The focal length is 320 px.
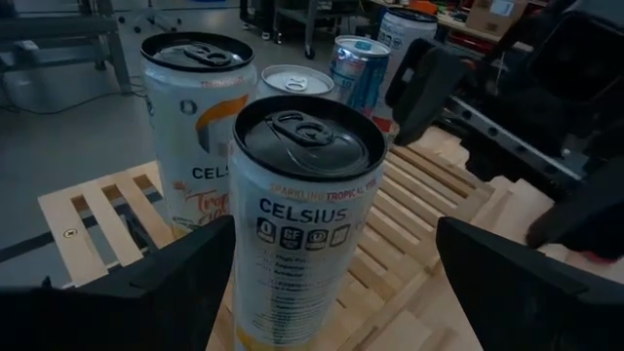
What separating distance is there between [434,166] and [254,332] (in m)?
0.31

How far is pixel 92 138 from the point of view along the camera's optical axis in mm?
1837

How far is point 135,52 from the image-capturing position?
283.8cm

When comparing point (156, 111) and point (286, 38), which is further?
point (286, 38)

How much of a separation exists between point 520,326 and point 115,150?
6.880 ft

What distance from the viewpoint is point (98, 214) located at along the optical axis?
0.25 meters

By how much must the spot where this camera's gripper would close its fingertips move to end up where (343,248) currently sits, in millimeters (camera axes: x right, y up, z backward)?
(1, -6, -3)

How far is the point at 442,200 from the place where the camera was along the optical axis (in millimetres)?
341

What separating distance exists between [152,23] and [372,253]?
4.14 metres

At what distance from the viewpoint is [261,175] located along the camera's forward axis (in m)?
0.09

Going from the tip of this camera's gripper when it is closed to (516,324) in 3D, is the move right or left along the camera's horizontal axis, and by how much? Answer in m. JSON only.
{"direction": "right", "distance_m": 0.037}

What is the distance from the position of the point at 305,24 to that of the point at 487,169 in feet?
12.39

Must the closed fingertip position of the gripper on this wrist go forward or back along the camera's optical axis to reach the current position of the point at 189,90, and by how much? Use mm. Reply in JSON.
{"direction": "forward", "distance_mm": 29}

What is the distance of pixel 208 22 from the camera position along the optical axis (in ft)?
12.45

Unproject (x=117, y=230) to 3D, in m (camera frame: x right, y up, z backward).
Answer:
(-0.153, -0.041, -0.243)

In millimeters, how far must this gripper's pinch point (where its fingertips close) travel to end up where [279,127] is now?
43

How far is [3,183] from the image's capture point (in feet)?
4.84

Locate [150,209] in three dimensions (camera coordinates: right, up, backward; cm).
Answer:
(-13.9, -2.6, -26.6)

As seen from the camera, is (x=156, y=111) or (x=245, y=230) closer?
(x=245, y=230)

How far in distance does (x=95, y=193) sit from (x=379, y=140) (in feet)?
0.88

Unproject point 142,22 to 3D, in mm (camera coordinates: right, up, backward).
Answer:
(-1908, 1732, -3481)

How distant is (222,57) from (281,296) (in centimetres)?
11.6

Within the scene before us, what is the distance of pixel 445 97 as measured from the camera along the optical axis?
0.19 metres

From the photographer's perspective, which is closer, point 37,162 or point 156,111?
point 156,111

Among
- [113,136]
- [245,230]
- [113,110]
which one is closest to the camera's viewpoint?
[245,230]

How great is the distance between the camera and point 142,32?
10.667 feet

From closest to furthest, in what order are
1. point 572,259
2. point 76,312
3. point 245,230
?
point 76,312
point 245,230
point 572,259
